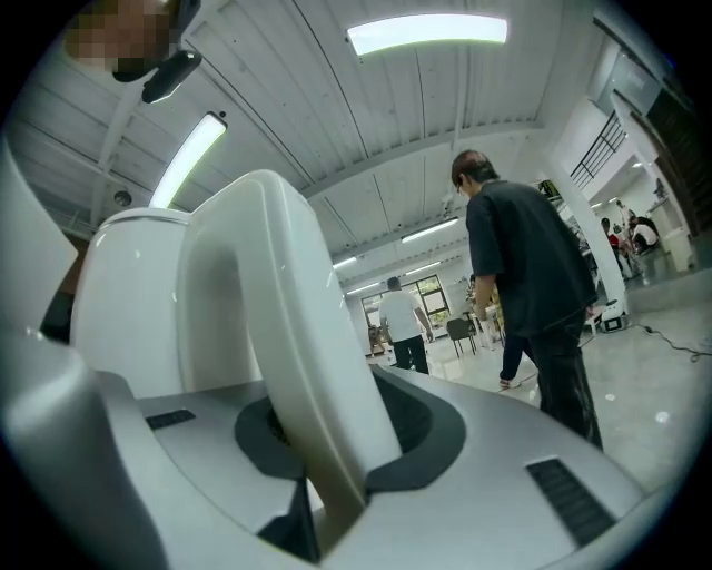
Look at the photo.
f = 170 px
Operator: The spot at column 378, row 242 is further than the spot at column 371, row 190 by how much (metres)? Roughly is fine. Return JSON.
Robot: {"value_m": 1.3}
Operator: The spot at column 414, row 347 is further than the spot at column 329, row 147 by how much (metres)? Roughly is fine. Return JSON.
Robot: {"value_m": 0.5}
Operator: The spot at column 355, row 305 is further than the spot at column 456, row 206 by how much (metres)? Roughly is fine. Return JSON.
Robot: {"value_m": 2.7}
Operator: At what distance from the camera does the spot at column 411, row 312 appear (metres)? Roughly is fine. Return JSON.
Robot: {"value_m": 2.2}
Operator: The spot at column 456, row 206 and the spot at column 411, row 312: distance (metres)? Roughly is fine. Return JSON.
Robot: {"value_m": 2.7}
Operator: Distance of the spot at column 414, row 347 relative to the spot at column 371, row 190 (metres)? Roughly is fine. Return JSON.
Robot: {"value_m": 2.4}
